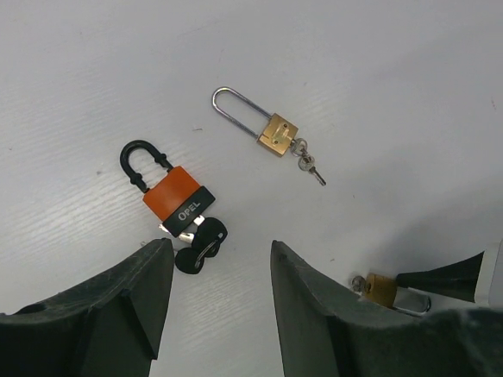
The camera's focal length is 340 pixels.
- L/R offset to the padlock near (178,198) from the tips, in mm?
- 38 millimetres to the left
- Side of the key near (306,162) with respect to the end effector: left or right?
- right
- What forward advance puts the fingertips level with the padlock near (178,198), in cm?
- approximately 9.2 centimetres
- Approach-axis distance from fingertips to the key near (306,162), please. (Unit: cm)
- approximately 14.3 centimetres
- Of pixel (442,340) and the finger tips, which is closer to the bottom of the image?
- pixel (442,340)
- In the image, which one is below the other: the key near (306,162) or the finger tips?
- the finger tips
